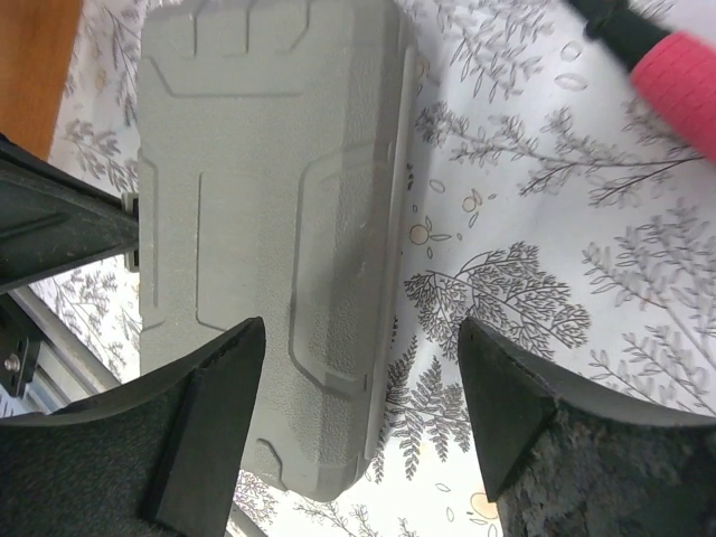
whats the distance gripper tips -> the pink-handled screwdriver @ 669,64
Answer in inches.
5.0in

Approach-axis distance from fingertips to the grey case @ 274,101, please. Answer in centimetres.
7.2cm

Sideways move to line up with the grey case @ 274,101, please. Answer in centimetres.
3.2cm left

